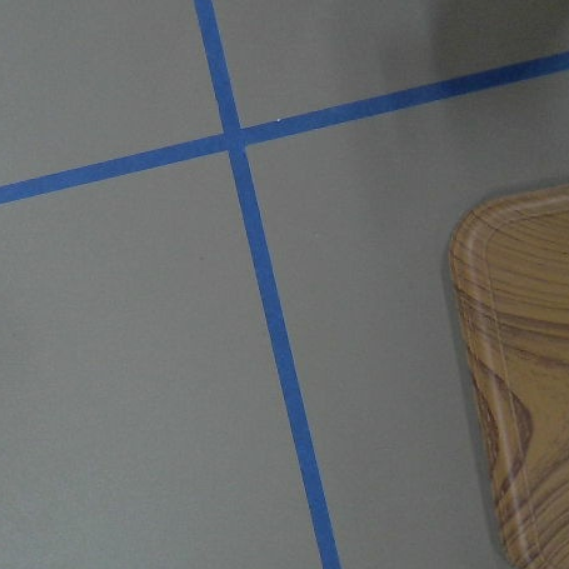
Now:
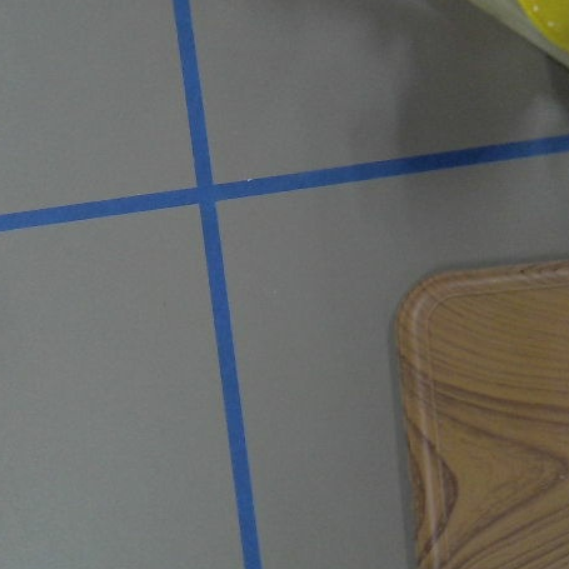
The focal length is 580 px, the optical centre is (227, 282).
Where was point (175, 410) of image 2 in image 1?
[224, 370]
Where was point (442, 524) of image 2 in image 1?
[518, 461]
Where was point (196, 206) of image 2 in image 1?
[225, 154]
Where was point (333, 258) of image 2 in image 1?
[376, 194]
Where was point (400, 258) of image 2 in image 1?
[448, 187]
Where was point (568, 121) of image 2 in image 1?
out of view
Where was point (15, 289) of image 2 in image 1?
[44, 258]
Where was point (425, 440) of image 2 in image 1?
[493, 375]
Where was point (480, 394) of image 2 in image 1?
[548, 322]
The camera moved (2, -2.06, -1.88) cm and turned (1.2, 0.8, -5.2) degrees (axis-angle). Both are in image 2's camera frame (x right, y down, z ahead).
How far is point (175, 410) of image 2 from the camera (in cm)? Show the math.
Match in image 1: (224, 370)
Lens distortion: small
With the camera's turn undone = (224, 370) rotated by (-1.2, -0.8, 5.2) degrees = (207, 381)
Parallax in x = 207 - 175 = 32 px
Pixels from centre = 207 - 227 = -20 px
Depth = (focal length * move right - pixels from centre * move ahead) / parallax = (580 * 2 - (-20) * (-1.88)) / 32 = (1160 - 37.6) / 32 = 1122.4 / 32 = 35.1 cm
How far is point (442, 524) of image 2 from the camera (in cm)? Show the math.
Match in image 1: (518, 461)
Lens distortion: small
With the camera's turn undone = (518, 461) rotated by (-1.2, -0.8, 5.2) degrees = (492, 498)
Parallax in x = 492 - 442 = 50 px
Pixels from centre = 492 - 227 = 265 px
Depth = (focal length * move right - pixels from centre * move ahead) / parallax = (580 * 2 - 265 * (-1.88)) / 50 = (1160 - (-498.2)) / 50 = 1658.2 / 50 = 33.2 cm
